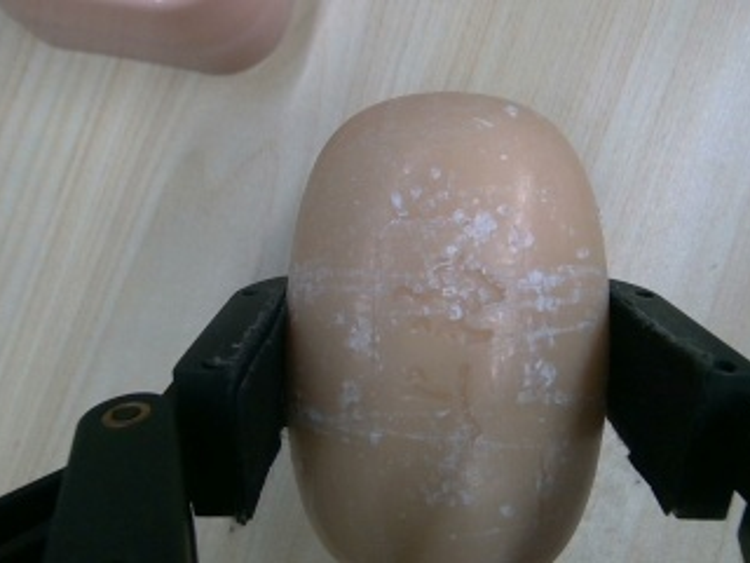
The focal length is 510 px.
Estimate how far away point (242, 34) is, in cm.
13.2
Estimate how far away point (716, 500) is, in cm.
7.1
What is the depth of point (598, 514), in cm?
13.9
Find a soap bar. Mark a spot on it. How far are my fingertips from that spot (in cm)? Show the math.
Where the fingertips would meet: at (439, 315), depth ≈ 11.4 cm
Soap bar: at (448, 266), depth ≈ 7.4 cm
Ahead = object depth - fingertip depth = 7.4 - 11.4 = -4.0 cm
Right of the fingertips ≈ -0.2 cm
Down from the fingertips ≈ -1.0 cm
Total distance = √(ahead² + right² + down²) = √((-4.0)² + (-0.2)² + (-1.0)²) = 4.1 cm
